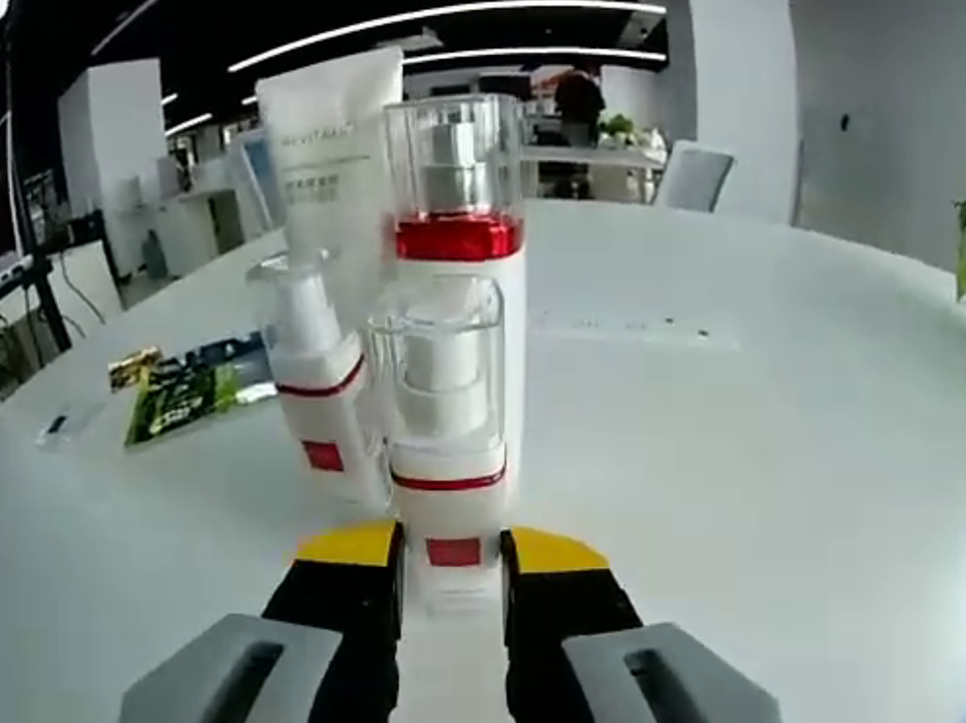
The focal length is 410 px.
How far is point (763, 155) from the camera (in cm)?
179.4
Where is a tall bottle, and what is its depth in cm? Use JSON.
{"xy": [454, 149], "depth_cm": 11.3}
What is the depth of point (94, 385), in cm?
29.3
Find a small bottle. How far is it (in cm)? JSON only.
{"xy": [437, 325], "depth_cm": 8.0}
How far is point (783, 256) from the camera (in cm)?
47.3
